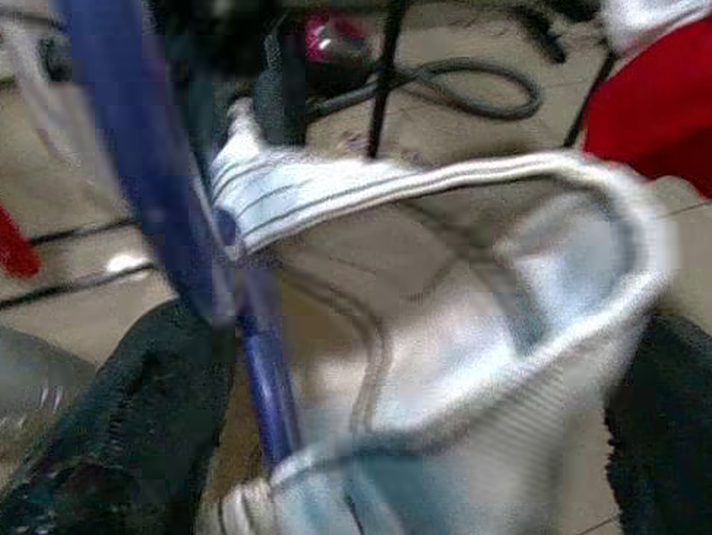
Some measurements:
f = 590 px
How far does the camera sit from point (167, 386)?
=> About 7.0 centimeters.
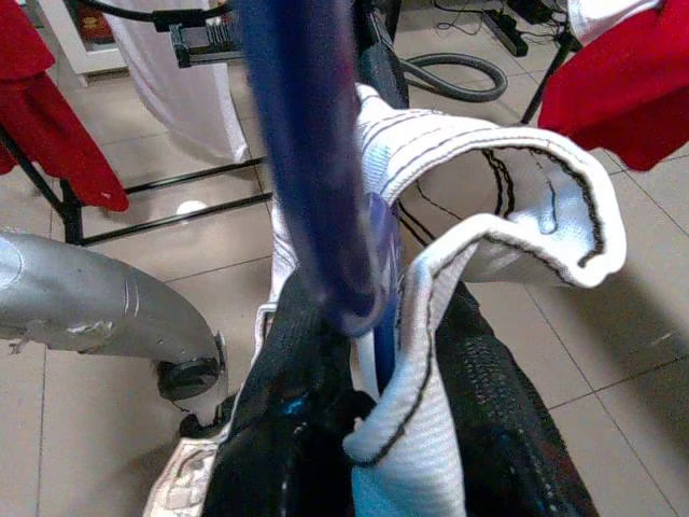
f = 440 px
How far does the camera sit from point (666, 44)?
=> About 40.1 centimeters.
